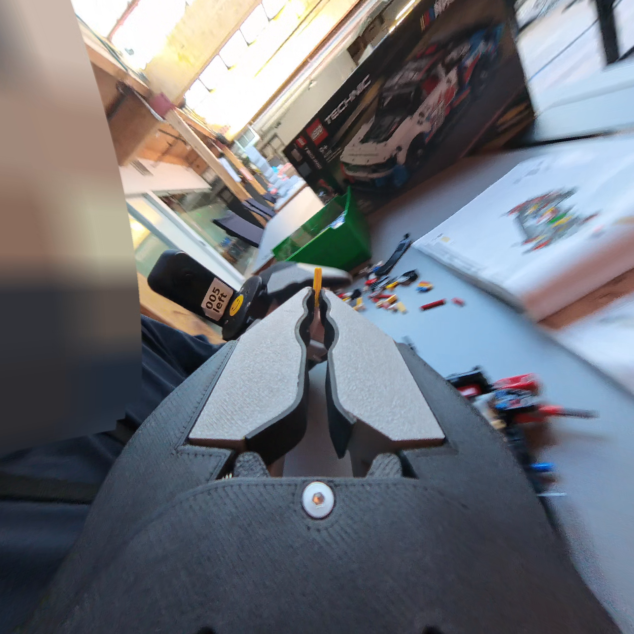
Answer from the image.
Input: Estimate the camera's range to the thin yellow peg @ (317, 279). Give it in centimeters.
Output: Approximately 14.6 cm.
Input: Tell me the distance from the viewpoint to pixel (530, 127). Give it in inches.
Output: It's about 18.2 in away.
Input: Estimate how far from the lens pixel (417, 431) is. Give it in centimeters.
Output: It's about 6.6 cm away.
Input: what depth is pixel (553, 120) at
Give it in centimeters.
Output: I'd estimate 42.8 cm.
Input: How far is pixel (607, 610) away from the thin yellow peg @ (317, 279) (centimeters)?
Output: I'd say 20.2 cm.
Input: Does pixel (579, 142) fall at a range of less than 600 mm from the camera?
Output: Yes
